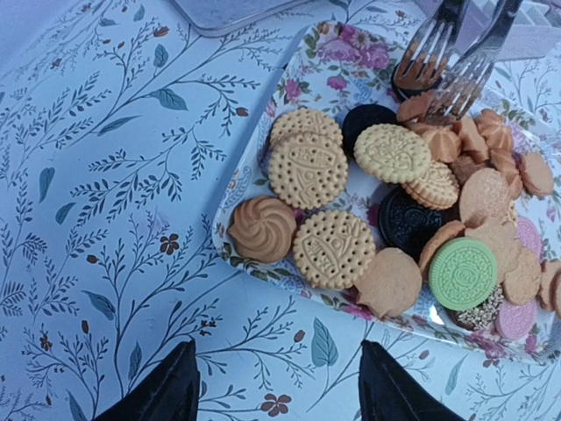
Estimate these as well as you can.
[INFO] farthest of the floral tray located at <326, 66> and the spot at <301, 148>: floral tray located at <326, 66>
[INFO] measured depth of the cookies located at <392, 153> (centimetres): 17
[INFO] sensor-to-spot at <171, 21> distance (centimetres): 24
